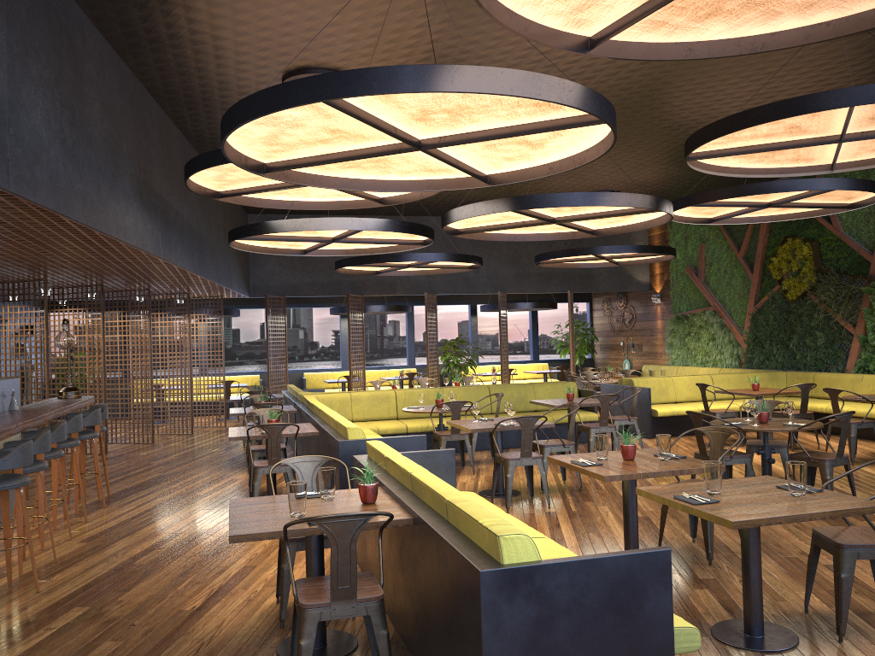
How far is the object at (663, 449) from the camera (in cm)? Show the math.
Opposite edges: (663, 434), (663, 460)
Actual size ~ 18.6 cm
Apparent size = 460 - 434 = 26 px
Focal length ~ 760 px
Distance = focal length * actual size / apparent size = 760 * 18.6 / 26 = 543.7 cm
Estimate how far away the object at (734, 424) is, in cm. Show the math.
Opposite edges: (724, 423), (747, 424)
Actual size ~ 21.9 cm
Apparent size = sqrt((747 - 724)**2 + (424 - 423)**2) = 23 px
Distance = focal length * actual size / apparent size = 760 * 21.9 / 23 = 723.7 cm
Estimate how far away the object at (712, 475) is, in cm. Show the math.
Opposite edges: (712, 460), (712, 495)
Actual size ~ 19.1 cm
Apparent size = 495 - 460 = 35 px
Distance = focal length * actual size / apparent size = 760 * 19.1 / 35 = 414.7 cm
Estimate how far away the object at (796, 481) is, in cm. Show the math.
Opposite edges: (796, 460), (796, 496)
Actual size ~ 19.2 cm
Apparent size = 496 - 460 = 36 px
Distance = focal length * actual size / apparent size = 760 * 19.2 / 36 = 405.3 cm
